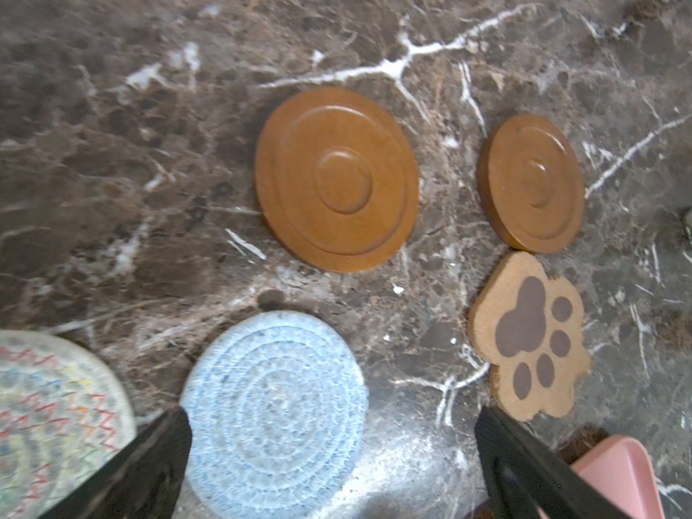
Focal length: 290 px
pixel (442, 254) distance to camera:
217 mm.
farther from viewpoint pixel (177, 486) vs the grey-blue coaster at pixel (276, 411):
The grey-blue coaster at pixel (276, 411).
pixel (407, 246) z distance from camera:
207 mm.
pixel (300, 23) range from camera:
192 mm.
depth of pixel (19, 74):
134 mm.
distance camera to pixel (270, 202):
164 mm.
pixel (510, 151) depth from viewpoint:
240 mm.
